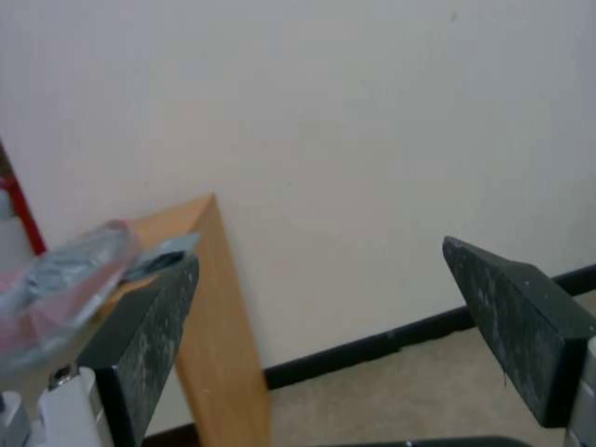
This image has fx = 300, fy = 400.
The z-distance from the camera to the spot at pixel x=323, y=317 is 83 cm.
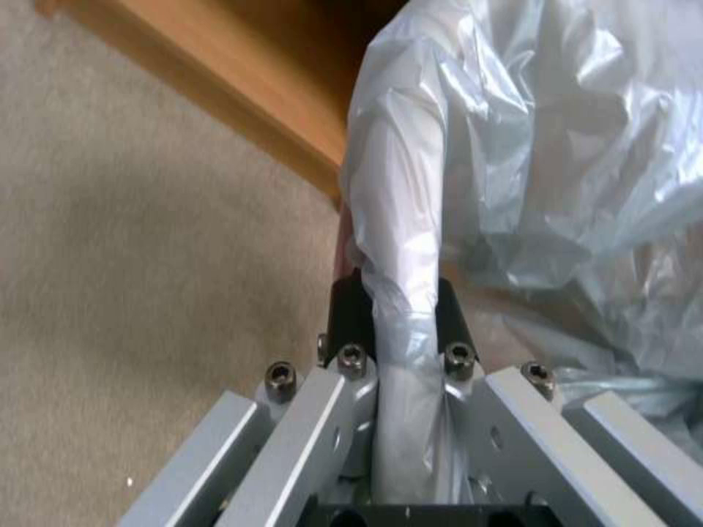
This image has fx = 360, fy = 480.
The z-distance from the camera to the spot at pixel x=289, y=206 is 49 cm.
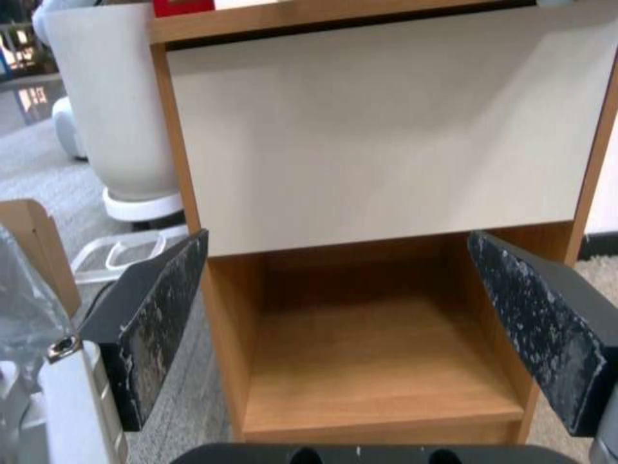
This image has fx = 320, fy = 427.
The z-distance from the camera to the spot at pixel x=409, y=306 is 56 cm.
